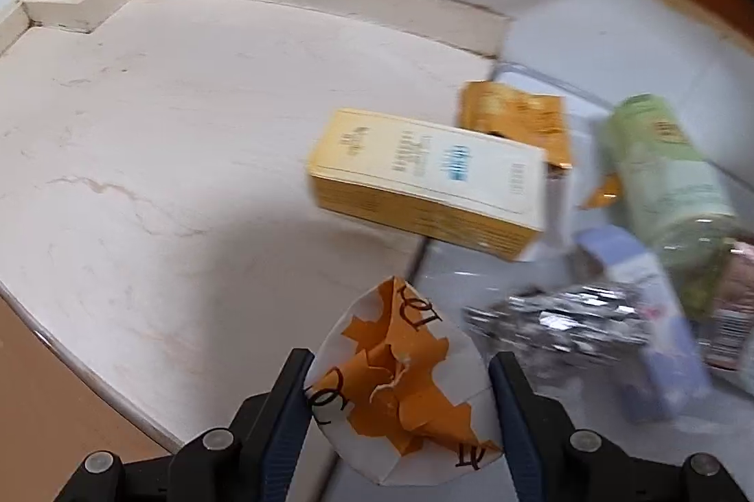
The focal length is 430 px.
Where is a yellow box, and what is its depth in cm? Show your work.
Pixel: (430, 186)
Edges: (315, 147), (546, 210)
Span in the image = sqrt((546 - 315)^2 + (210 - 147)^2) = 239 px
Actual span ≈ 11.7 cm
Distance = focal length * actual span / span in the image = 430 * 11.7 / 239 = 21.1 cm
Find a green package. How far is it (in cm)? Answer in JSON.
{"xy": [664, 172], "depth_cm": 20.7}
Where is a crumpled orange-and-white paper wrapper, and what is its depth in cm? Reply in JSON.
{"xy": [403, 398], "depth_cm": 9.4}
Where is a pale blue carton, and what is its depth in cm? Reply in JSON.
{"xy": [657, 323], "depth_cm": 18.3}
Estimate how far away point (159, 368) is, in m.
0.183
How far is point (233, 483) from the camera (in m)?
0.066
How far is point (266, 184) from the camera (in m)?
0.237
